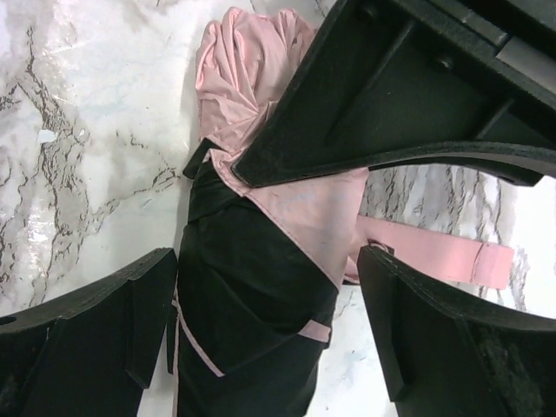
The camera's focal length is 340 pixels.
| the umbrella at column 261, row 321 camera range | 132 mm |
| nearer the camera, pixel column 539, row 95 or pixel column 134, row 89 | pixel column 539, row 95 |
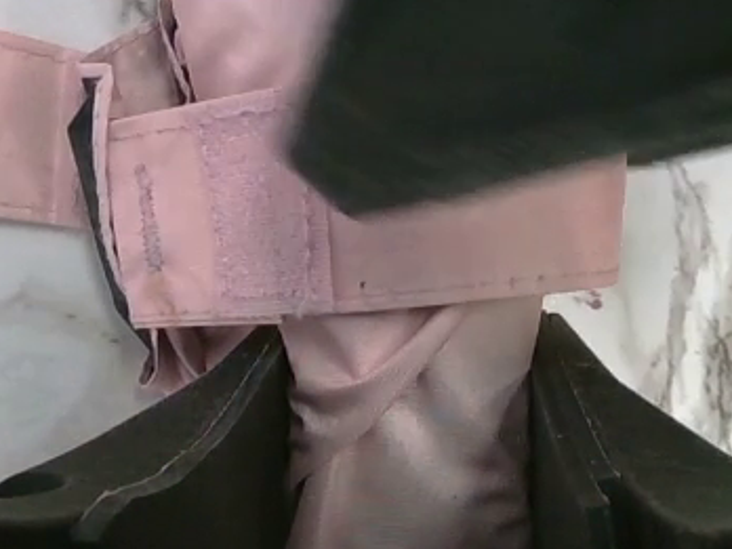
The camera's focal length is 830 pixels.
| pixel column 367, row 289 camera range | 106 mm |
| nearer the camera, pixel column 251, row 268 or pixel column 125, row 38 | pixel column 251, row 268 |
